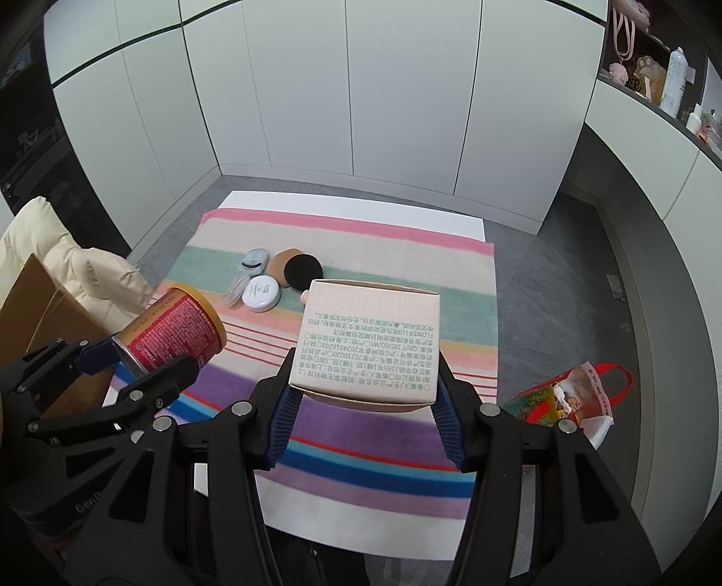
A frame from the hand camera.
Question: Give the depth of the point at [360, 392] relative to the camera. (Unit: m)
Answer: Approximately 0.087 m.

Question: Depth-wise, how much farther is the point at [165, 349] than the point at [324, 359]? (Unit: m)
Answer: Approximately 0.030 m.

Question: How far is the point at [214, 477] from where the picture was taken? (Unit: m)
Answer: Approximately 0.047 m.

